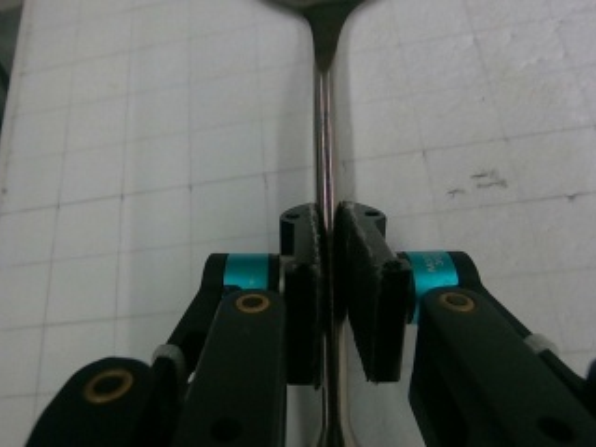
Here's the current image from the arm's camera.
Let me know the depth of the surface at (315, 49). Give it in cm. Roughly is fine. 14
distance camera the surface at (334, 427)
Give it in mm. 92
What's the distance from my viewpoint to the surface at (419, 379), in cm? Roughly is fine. 7
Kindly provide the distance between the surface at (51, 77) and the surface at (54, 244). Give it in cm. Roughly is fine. 7
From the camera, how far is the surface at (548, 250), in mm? 107
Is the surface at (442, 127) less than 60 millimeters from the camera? no
